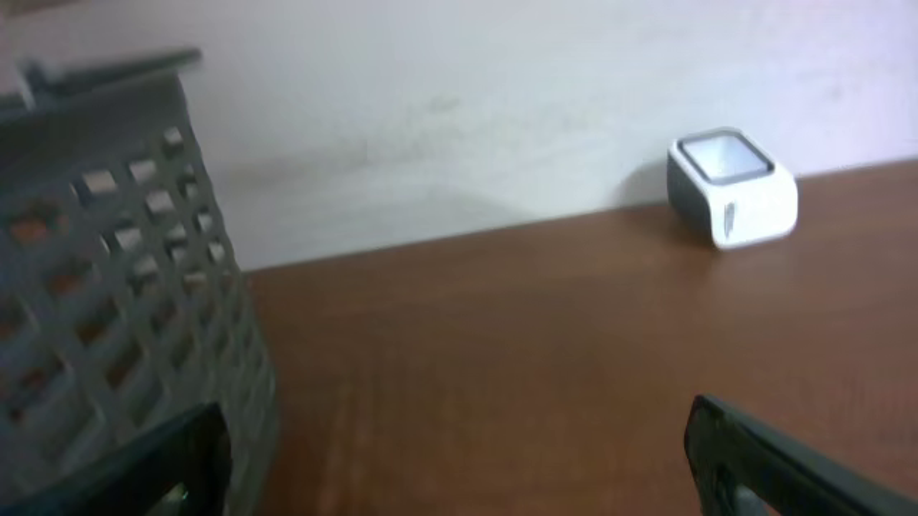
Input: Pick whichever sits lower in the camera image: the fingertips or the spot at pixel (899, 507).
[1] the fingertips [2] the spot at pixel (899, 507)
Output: [2]
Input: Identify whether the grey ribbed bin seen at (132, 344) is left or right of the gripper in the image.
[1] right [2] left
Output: [2]
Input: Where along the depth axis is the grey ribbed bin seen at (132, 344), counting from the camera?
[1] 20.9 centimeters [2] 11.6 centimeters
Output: [1]
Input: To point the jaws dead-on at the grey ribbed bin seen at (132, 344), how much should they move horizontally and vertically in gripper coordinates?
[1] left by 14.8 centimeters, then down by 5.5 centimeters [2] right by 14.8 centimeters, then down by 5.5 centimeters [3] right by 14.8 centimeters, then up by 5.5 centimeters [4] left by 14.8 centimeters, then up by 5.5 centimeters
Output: [1]
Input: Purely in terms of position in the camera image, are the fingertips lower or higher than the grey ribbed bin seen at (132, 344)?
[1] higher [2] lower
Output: [2]
